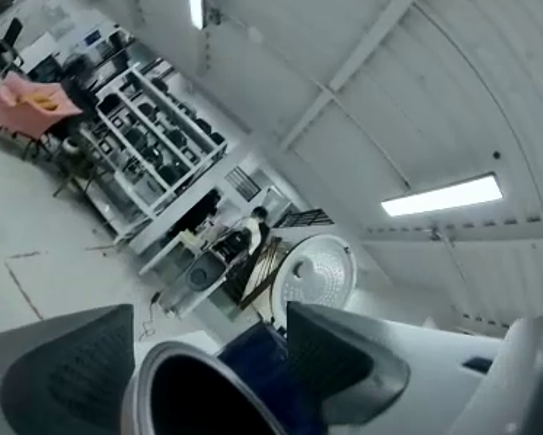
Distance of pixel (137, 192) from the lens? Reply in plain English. Somewhere near 240cm.
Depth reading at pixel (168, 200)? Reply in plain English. Roughly 286cm from the viewpoint.
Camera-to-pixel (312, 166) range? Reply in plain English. That's 347cm.
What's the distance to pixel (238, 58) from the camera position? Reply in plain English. Approximately 250cm.
